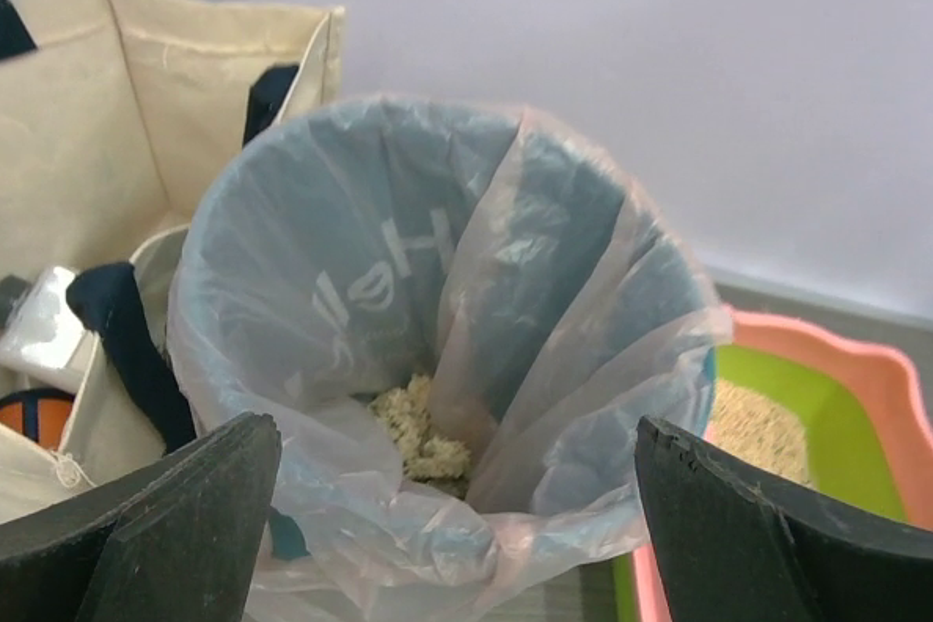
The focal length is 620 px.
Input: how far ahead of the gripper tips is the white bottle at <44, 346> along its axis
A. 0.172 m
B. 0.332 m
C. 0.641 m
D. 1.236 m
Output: A
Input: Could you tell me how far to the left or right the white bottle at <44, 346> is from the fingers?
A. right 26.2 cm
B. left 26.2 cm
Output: B
